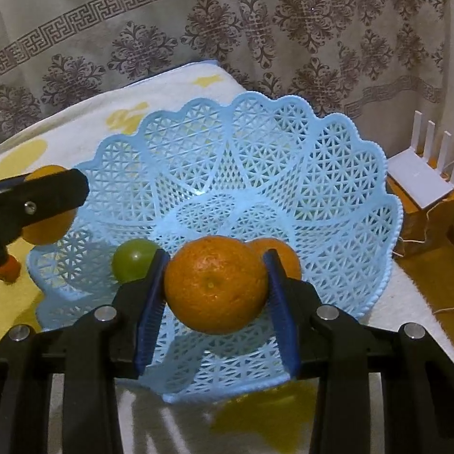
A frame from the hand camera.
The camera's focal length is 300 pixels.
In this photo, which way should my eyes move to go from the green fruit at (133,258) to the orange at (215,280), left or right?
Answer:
right
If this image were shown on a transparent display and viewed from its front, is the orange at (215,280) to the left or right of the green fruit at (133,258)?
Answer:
right
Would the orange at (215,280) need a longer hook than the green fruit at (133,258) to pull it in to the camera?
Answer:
no
